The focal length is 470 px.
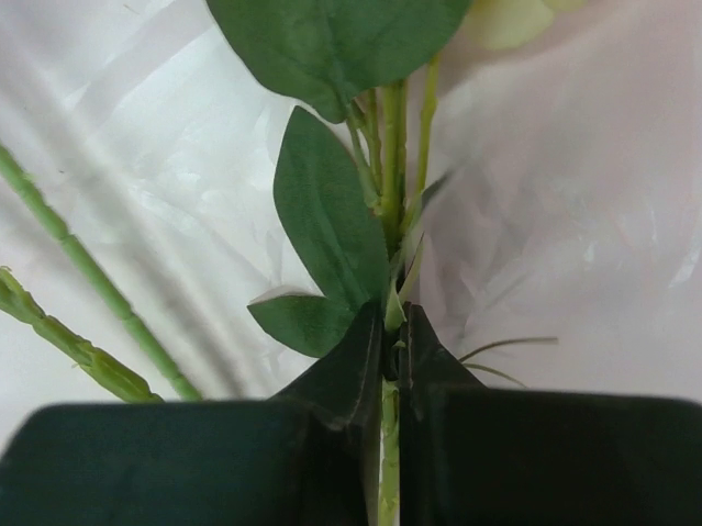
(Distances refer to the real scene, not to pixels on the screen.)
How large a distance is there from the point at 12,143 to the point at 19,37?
2.9 cm

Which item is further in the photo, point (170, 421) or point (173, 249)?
point (173, 249)

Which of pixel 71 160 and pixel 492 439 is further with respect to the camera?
pixel 71 160

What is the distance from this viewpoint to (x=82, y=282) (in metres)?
0.156

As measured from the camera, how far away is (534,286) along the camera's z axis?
5.55 inches

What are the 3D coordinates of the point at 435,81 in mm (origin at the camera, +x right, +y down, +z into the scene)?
(23, -49, 125)

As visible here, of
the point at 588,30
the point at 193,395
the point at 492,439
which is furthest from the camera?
the point at 193,395

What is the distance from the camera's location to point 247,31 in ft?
0.385

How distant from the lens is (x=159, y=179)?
143 mm

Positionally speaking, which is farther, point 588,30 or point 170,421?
point 588,30

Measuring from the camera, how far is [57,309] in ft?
0.525

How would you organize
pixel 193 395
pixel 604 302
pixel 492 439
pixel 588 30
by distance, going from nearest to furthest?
1. pixel 492 439
2. pixel 588 30
3. pixel 604 302
4. pixel 193 395

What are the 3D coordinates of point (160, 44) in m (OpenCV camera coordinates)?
(-0.052, -0.060, 0.132)

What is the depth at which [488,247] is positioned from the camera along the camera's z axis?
0.139 metres

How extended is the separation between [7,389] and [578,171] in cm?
20.0

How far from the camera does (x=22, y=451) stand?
0.034m

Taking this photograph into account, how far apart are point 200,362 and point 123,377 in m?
0.026

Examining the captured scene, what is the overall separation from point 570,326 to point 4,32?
0.603 feet

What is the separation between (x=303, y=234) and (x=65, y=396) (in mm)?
105

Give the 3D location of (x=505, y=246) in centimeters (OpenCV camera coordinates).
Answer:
(4.7, -0.5, 13.8)

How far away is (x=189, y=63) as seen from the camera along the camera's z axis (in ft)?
0.435

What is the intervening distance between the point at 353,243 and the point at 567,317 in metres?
0.071

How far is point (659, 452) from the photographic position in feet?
0.097
